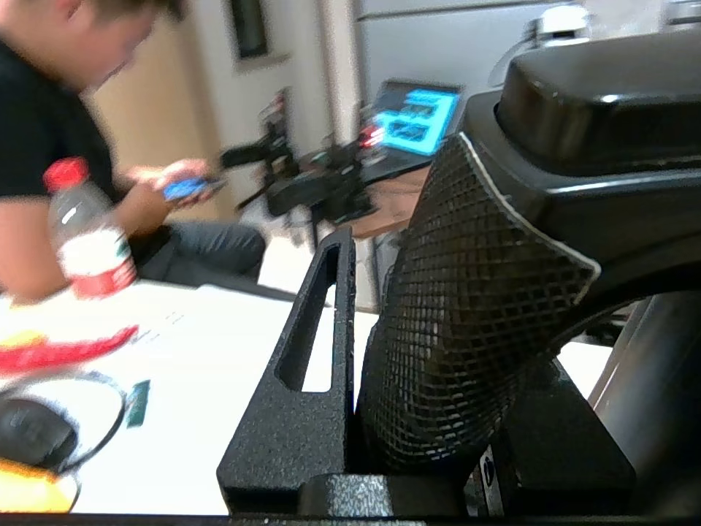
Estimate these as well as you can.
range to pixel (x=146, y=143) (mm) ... 2227
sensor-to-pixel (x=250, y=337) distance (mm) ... 565
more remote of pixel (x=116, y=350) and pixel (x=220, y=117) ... pixel (x=220, y=117)
